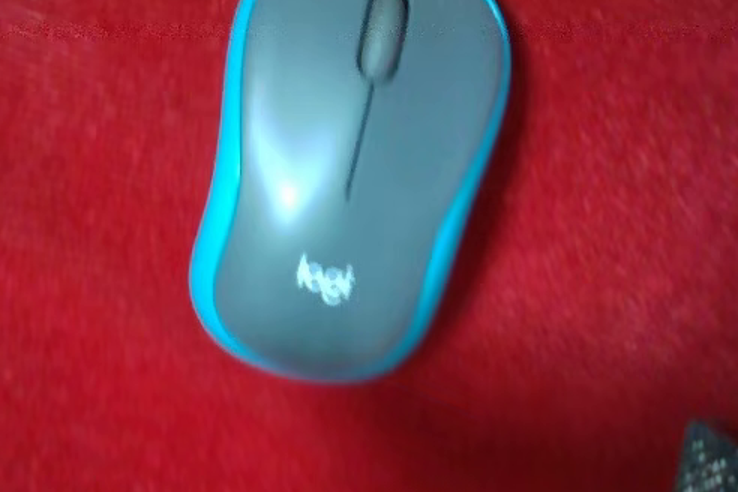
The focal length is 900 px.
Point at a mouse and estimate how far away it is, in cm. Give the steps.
Pixel: (369, 60)
Opposite edges: (221, 126), (477, 190)
Size in the image = √((477 − 221)² + (190 − 126)²) = 264 px
Actual size ≈ 5.5 cm
Depth = focal length × actual size / size in the image = 900 × 5.5 / 264 = 18.8 cm
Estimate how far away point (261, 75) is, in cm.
18.1
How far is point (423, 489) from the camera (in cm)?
23.9
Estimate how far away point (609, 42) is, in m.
0.20
